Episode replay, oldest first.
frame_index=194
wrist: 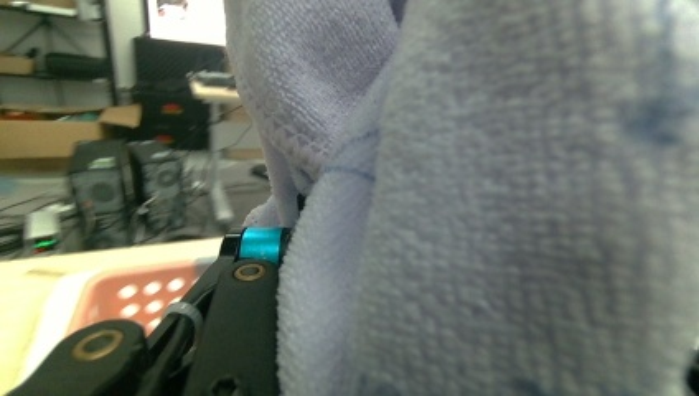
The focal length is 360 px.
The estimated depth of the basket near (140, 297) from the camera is 25.2 centimeters.
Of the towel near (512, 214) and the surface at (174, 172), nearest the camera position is the towel near (512, 214).
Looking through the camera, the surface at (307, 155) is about 9.1 centimeters away.
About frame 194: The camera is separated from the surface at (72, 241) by 134.8 centimeters.
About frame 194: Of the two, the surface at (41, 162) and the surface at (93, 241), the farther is the surface at (41, 162).
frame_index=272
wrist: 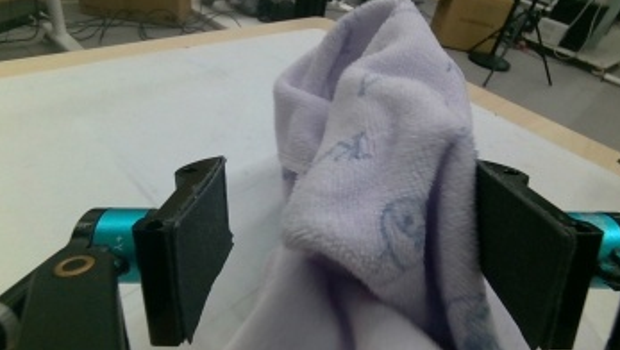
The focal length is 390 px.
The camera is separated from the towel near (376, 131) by 10.2 centimeters.
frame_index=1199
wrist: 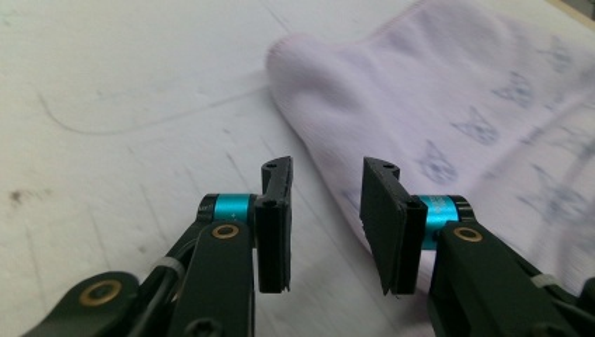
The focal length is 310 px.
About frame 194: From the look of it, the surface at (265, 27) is 8.9 centimeters from the camera.
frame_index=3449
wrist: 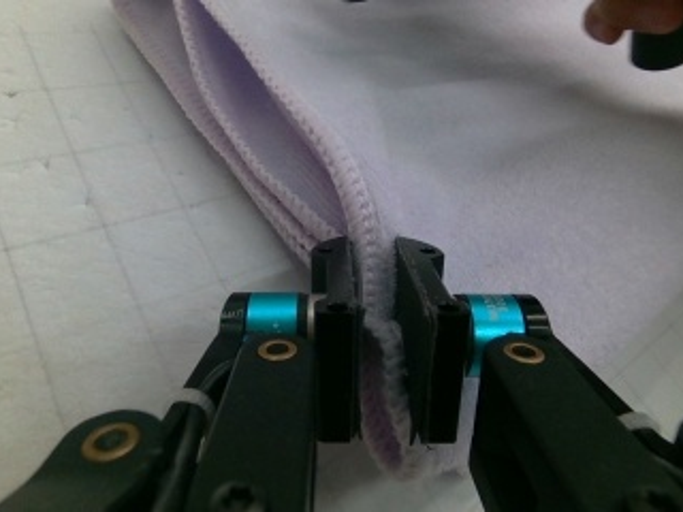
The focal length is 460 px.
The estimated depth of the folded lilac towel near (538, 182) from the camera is 17.4 centimeters.
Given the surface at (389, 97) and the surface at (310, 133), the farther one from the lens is the surface at (389, 97).
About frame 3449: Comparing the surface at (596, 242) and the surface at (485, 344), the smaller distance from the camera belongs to the surface at (485, 344).
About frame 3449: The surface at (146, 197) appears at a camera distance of 11.7 centimeters.
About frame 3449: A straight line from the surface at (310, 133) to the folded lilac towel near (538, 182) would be 10.4 centimeters long.
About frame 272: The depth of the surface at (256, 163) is 26.3 centimeters.
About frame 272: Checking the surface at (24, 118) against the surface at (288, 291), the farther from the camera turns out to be the surface at (24, 118).
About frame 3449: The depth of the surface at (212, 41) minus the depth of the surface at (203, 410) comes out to 6.8 centimeters.
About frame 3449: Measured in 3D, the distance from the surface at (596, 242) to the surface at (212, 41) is 14.5 centimeters.
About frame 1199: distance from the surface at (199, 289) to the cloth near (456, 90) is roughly 21.6 centimeters
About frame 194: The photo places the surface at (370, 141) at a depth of 6.6 centimeters.
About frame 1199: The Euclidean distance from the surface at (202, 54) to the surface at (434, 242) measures 16.2 centimeters.
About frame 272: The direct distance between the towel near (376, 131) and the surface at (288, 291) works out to 4.7 centimeters.
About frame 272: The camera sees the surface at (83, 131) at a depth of 25.6 centimeters.
